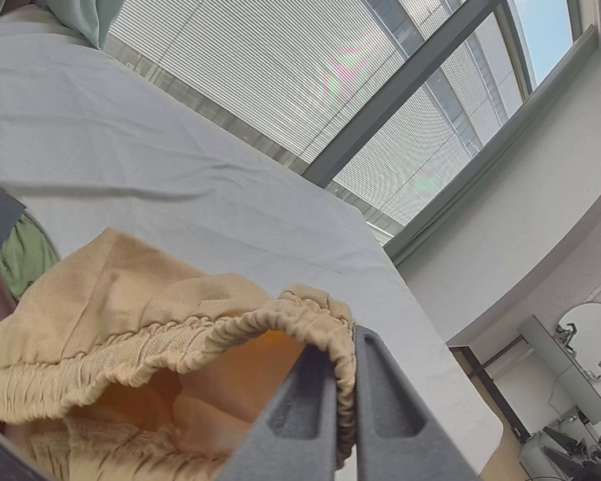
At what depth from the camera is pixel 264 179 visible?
110.2 centimetres

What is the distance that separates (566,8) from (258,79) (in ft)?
8.410

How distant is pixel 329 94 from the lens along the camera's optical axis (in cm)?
134.5

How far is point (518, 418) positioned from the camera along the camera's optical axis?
1.865 meters

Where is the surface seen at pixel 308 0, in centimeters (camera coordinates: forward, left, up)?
(94.6, -0.3, 103.2)

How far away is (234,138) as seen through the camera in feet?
3.879

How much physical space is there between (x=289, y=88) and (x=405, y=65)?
27.56 inches

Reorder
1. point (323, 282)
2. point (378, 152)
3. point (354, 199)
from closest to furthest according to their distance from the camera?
point (323, 282)
point (378, 152)
point (354, 199)

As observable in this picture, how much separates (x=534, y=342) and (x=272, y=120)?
2445 mm

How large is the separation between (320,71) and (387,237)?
4.749 feet

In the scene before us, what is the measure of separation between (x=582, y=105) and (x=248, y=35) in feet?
8.204

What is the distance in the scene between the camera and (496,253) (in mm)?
1759

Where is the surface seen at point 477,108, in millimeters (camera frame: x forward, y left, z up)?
(1586, -1249, 901)

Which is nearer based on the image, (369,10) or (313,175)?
(369,10)

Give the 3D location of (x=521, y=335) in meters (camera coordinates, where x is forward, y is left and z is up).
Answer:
(1.872, -1.767, -0.869)

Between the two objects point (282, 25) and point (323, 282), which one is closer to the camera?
point (323, 282)

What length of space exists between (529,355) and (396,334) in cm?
204.9

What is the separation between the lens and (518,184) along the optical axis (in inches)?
67.07

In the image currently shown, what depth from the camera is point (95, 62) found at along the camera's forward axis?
71.7 centimetres

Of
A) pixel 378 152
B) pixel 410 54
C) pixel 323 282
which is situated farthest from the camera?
pixel 378 152

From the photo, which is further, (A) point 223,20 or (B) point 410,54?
(B) point 410,54

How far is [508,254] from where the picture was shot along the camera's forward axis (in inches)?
66.80

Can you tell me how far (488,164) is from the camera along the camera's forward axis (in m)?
1.782
